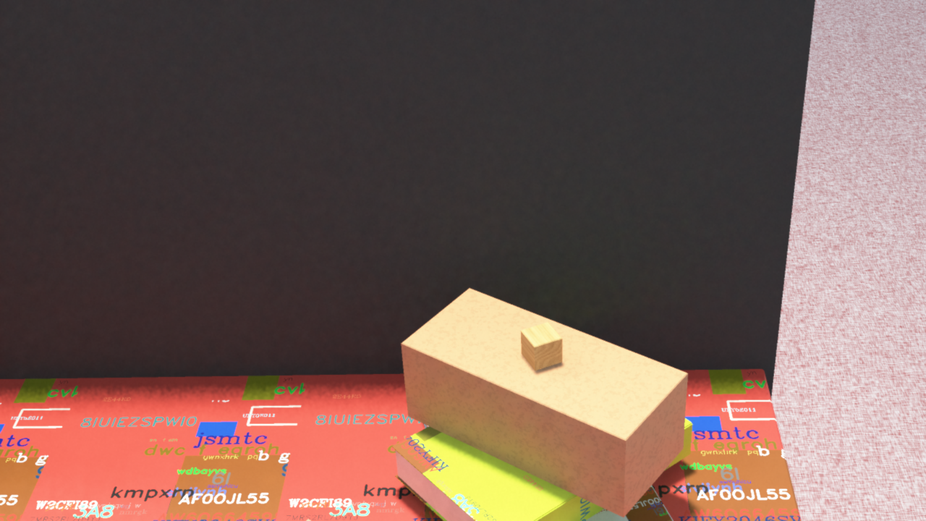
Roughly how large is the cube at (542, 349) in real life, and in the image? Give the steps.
Physical span ≈ 3.5 cm
Opposite edges: (535, 325), (548, 366)
Apparent span = √((548 − 535)² + (366 − 325)²) = 43 px
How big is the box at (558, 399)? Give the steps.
Physical span ≈ 24.3 cm
Opposite edges: (414, 332), (676, 455)
Apparent span = √((676 − 414)² + (455 − 332)²) = 289 px
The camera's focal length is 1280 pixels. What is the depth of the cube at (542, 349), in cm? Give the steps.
Distance from the camera = focal length × physical span / apparent span = 1280 × 3.5 / 43 = 104.2 cm
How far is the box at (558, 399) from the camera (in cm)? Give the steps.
Distance from the camera = focal length × physical span / apparent span = 1280 × 24.3 / 289 = 107.6 cm
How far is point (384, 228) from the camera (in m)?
1.17
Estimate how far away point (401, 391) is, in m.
1.25
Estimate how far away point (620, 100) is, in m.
1.09
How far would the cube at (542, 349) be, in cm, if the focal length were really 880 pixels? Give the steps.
Distance from the camera = focal length × physical span / apparent span = 880 × 3.5 / 43 = 71.6 cm
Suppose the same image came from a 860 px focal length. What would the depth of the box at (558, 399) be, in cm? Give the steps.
Distance from the camera = focal length × physical span / apparent span = 860 × 24.3 / 289 = 72.3 cm
